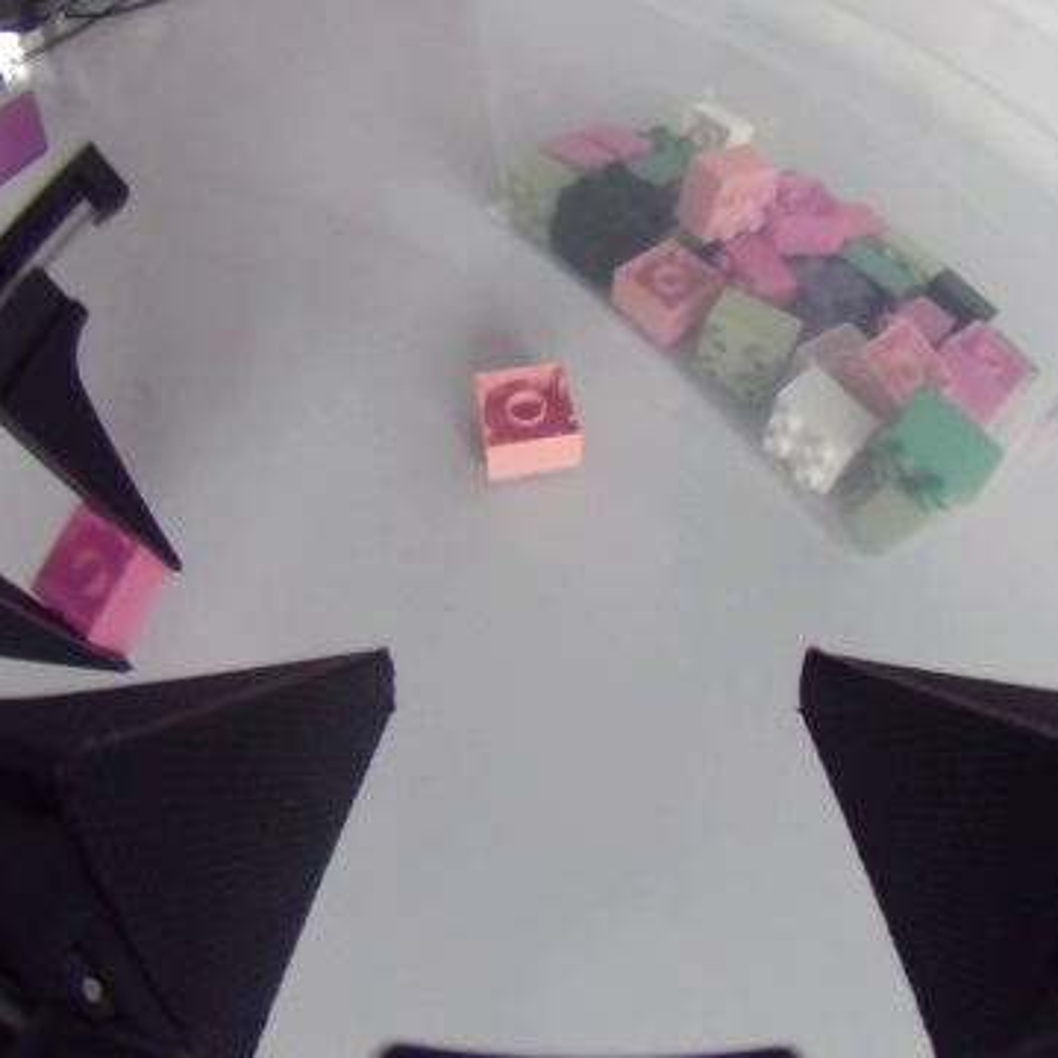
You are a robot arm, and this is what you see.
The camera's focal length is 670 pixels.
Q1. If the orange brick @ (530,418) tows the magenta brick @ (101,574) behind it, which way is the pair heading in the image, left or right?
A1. Right.

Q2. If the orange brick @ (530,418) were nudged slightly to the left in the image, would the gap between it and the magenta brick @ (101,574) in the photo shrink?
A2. Yes.

